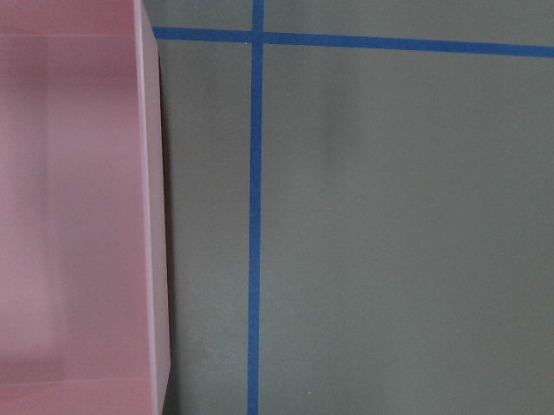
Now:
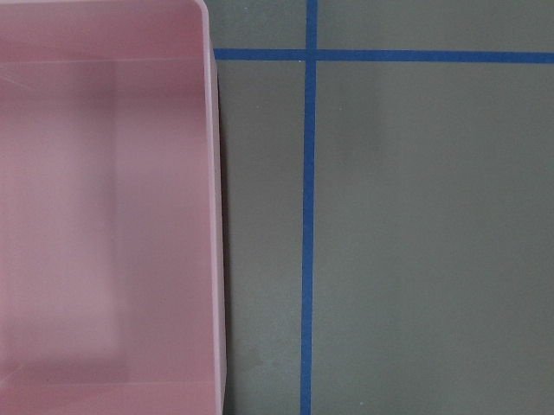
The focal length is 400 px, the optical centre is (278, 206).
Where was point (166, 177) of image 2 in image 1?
[103, 163]
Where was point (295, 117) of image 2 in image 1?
[241, 101]
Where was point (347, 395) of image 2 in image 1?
[295, 384]
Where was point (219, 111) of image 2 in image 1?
[160, 93]
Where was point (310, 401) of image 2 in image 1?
[257, 392]
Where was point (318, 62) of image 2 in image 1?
[265, 45]
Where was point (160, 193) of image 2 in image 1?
[97, 180]
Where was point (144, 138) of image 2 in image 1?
[79, 121]
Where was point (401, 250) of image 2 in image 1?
[348, 238]
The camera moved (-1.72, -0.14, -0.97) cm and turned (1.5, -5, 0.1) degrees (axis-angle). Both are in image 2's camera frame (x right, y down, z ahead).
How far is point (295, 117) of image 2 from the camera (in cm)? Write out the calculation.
Match in image 1: (241, 101)
Lens distortion: small
Corrected for the turn = (241, 101) rotated by (-1.5, 5, -0.1) degrees = (276, 113)
Disparity in x = 276 − 295 = -19 px
Pixels from centre = 276 − 278 = -2 px
Depth = (focal length × move right − pixels from centre × move ahead) / disparity = (400 × (-1.72) − (-2) × (-0.97)) / (-19) = (-688 − 1.94) / (-19) = -689.94 / (-19) = 36.3 cm
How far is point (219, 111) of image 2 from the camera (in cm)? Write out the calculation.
Match in image 1: (160, 93)
Lens distortion: small
Corrected for the turn = (160, 93) rotated by (-1.5, 5, -0.1) degrees = (198, 107)
Disparity in x = 198 − 219 = -21 px
Pixels from centre = 198 − 278 = -80 px
Depth = (focal length × move right − pixels from centre × move ahead) / disparity = (400 × (-1.72) − (-80) × (-0.97)) / (-21) = (-688 − 77.6) / (-21) = -765.6 / (-21) = 36.5 cm
